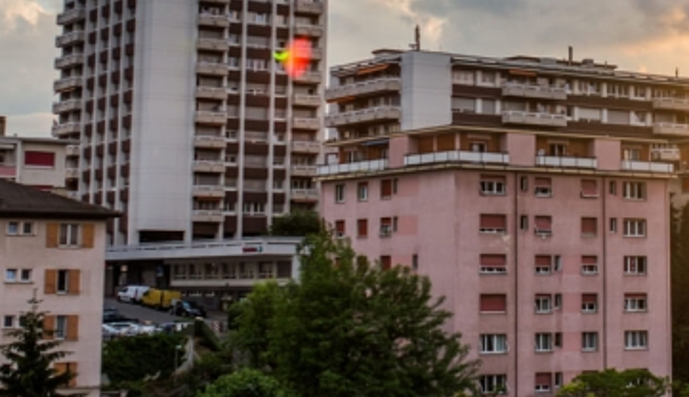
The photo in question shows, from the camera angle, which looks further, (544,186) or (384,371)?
(544,186)

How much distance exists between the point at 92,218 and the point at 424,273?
773 inches

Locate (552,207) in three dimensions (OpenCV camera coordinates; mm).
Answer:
(12098, 512, 78610)

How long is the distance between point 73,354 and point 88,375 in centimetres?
124

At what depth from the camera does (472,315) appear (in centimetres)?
7487

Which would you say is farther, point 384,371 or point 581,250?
point 581,250

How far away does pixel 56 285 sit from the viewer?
2628 inches

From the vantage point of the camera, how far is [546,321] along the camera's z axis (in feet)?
252

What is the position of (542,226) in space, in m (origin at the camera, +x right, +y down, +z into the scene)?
(11.47, 1.61, 78.18)

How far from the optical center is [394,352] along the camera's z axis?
205 feet

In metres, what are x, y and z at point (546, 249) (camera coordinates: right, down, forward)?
(11.66, 2.93, 77.95)

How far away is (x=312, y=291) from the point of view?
63157 millimetres

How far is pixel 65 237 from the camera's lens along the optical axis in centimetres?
6737

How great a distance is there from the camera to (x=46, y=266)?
219ft

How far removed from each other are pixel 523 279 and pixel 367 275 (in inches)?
598

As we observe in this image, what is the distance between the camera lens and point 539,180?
3096 inches

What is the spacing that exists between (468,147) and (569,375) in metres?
14.2

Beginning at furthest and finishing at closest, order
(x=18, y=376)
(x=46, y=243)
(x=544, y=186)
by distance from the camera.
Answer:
(x=544, y=186) → (x=46, y=243) → (x=18, y=376)

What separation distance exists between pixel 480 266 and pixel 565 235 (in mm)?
6241

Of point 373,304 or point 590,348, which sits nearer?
point 373,304

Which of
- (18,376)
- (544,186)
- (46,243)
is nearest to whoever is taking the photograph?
(18,376)

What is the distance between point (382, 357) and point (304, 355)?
139 inches

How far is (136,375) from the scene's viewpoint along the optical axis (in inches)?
3152
